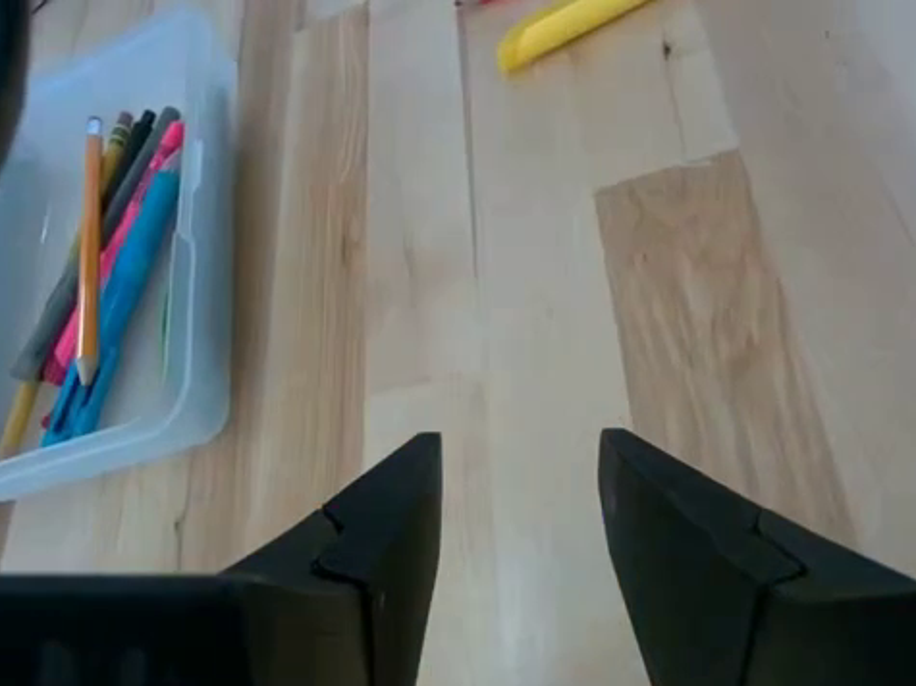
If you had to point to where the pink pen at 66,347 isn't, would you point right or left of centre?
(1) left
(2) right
(2)
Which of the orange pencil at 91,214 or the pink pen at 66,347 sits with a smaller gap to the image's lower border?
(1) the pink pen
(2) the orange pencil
(1)
